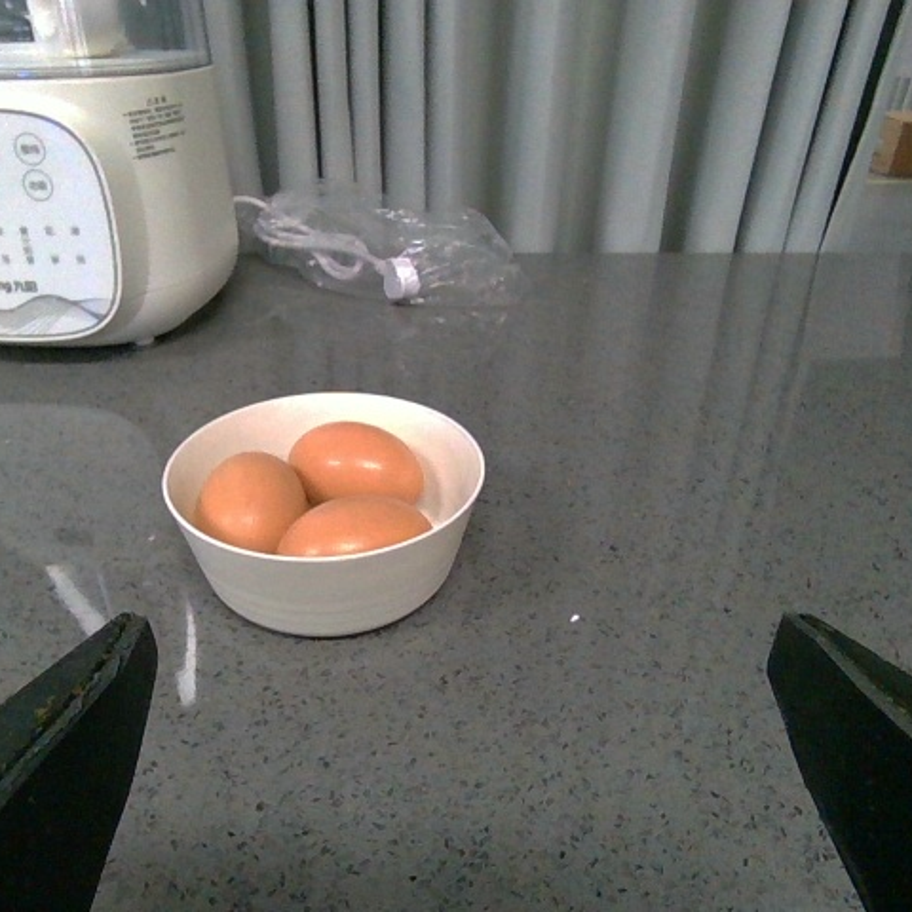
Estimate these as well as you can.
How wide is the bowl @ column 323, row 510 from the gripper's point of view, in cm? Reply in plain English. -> The bowl @ column 323, row 510 has a width of 10.5 cm.
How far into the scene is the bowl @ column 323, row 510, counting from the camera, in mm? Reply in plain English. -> The bowl @ column 323, row 510 lies at roughly 260 mm from the camera.
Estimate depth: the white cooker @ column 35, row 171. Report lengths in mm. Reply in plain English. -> Relative to the camera, the white cooker @ column 35, row 171 sits at a depth of 408 mm.
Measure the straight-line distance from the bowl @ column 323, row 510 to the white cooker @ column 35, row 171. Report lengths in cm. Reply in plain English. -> From the bowl @ column 323, row 510 to the white cooker @ column 35, row 171 it is 28.5 cm.
